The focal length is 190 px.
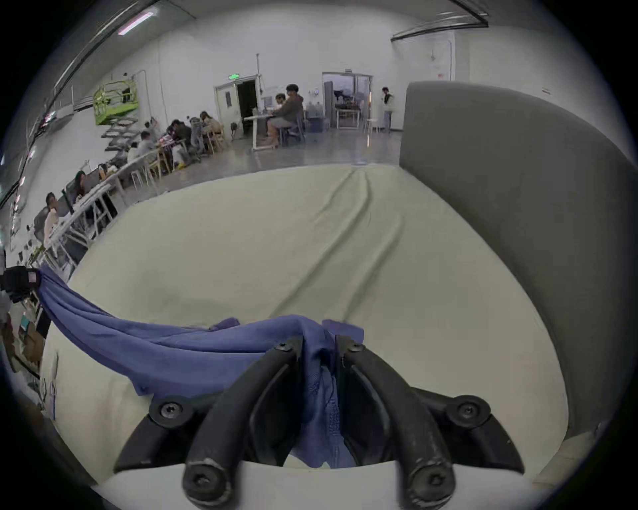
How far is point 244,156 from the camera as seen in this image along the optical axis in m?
3.24

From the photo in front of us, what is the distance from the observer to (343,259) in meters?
0.43

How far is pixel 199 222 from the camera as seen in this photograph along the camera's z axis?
0.58 metres

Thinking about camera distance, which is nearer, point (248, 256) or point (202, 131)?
point (248, 256)

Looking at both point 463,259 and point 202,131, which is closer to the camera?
point 463,259

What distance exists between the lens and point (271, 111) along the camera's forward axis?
2.92m

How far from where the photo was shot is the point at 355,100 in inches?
190.34

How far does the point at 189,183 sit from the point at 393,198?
9.841 feet

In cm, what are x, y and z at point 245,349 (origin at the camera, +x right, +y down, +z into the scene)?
(-9.7, 12.4, 21.8)

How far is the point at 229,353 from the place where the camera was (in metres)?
0.21

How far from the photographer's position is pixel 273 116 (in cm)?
293.8

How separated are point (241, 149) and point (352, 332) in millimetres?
4679

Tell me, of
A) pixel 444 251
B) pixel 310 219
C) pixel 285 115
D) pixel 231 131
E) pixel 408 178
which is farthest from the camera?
pixel 231 131

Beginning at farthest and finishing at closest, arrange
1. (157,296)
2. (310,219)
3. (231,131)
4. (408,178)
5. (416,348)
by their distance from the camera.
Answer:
(231,131), (408,178), (310,219), (157,296), (416,348)

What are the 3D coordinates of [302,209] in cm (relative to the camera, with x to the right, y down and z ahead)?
(-5.2, -14.9, 59.8)

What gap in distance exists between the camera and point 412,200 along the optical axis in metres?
0.64

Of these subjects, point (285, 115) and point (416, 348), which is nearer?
point (416, 348)

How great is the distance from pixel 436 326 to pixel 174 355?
0.45m

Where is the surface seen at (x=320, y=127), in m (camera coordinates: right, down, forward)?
(0.044, -3.699, 4.657)

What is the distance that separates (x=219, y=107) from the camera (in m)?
4.28

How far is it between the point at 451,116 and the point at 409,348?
776 mm

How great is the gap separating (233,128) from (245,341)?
6.70m

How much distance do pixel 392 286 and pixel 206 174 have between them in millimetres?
3359
